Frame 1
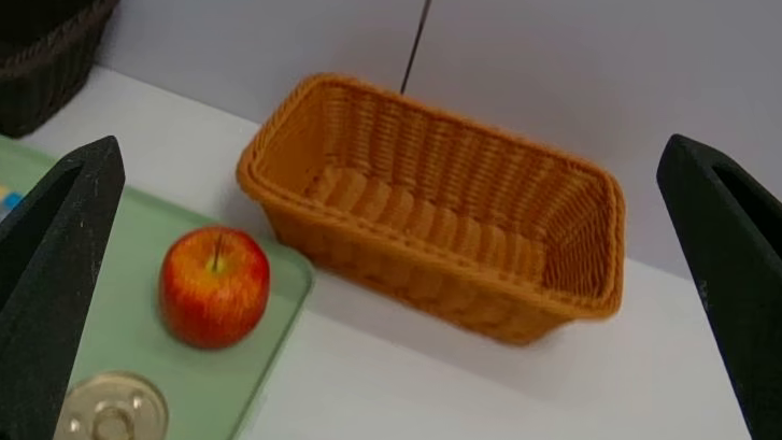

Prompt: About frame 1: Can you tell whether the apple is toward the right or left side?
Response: Left

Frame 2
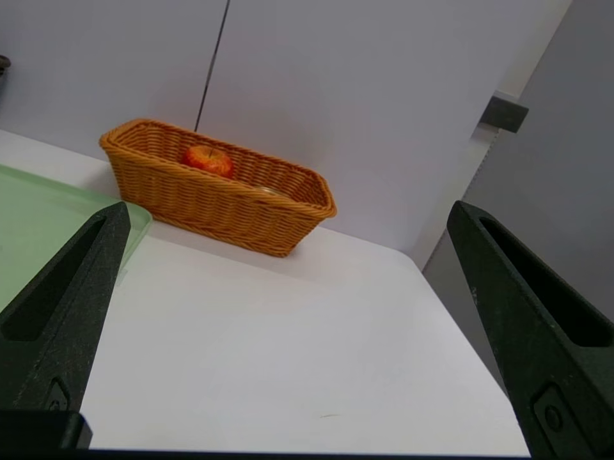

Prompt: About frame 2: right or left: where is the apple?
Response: Left

